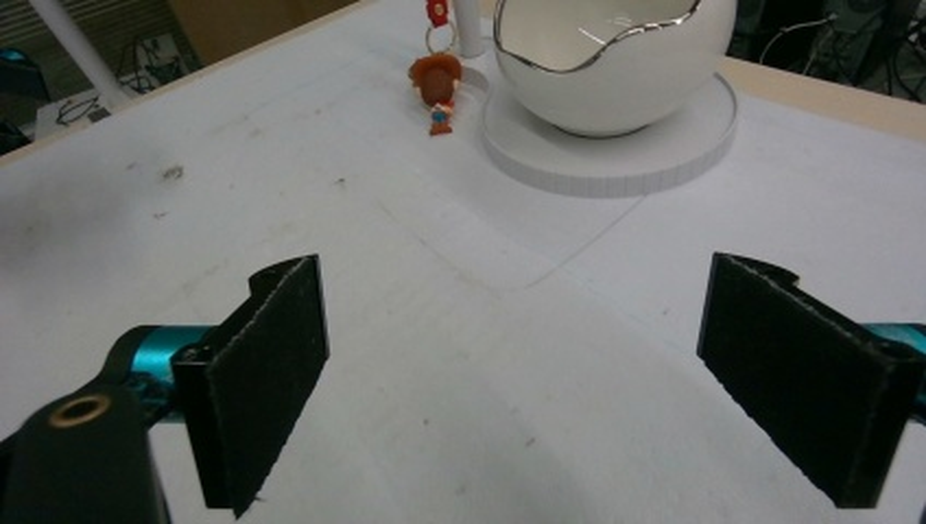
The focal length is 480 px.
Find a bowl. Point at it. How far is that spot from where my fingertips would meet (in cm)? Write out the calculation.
Where the fingertips would meet: at (500, 289), depth: about 11.2 cm
Bowl: at (606, 60), depth: about 23.2 cm
Ahead = object depth - fingertip depth = 23.2 - 11.2 = 12.0 cm
Right of the fingertips: about 6.2 cm
Down from the fingertips: about -10.5 cm
Distance = sqrt(ahead^2 + right^2 + down^2) = sqrt(12.0^2 + 6.2^2 + (-10.5)^2) = 17.1 cm
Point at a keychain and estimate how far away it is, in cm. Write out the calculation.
Position in the image: (435, 70)
Edges: (415, 63), (462, 72)
Size in pixels = sqrt((462 - 415)^2 + (72 - 63)^2) = 48 px
Actual size: about 3.8 cm
Distance = focal length * actual size / size in pixels = 480 * 3.8 / 48 = 38.0 cm
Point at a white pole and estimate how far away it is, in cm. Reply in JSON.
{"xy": [108, 84], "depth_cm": 185.7}
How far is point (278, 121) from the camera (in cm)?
41.3
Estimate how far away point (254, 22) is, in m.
1.642
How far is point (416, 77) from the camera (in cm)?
37.8
